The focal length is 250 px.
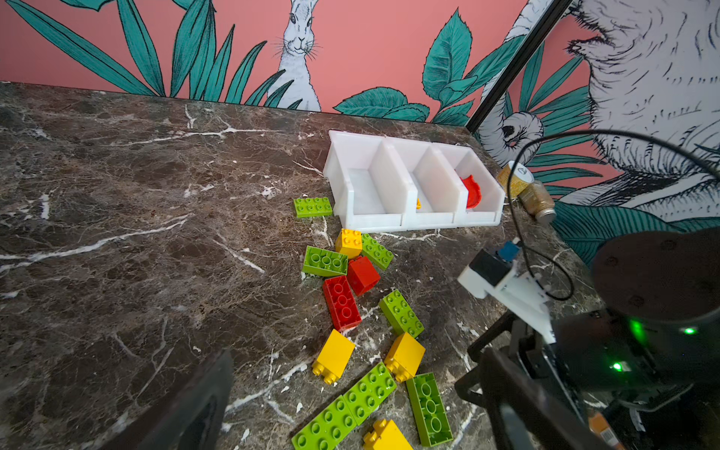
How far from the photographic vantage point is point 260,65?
52.8 centimetres

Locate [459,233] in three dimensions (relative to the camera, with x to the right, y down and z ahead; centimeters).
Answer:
(20.8, 1.5, 54.1)

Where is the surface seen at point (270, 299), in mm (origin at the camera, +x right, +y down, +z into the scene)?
(-119, 91, 334)

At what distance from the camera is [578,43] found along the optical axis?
2.138 ft

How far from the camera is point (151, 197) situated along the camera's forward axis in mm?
352

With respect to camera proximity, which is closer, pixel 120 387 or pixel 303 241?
pixel 120 387

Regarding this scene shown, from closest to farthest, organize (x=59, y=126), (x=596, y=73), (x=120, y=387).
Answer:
(x=120, y=387), (x=59, y=126), (x=596, y=73)

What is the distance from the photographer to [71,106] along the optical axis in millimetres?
390

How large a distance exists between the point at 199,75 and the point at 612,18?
0.94 metres

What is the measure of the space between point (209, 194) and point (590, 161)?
34.81 inches

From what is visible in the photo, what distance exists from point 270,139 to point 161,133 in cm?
18.2

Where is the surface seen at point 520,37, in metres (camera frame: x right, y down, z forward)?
(0.465, -0.508, 0.729)

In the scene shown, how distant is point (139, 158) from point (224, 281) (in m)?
0.24

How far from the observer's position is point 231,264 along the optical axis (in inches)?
13.40

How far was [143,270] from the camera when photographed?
0.30 meters

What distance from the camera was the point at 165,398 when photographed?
69mm

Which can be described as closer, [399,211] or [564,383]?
[564,383]

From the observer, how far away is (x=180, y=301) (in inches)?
11.63

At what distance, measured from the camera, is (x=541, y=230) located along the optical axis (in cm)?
65.9

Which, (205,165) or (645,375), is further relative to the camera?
(205,165)

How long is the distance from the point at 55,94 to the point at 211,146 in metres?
0.25

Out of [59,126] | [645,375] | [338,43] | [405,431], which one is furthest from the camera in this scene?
[338,43]

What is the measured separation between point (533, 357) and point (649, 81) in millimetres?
709
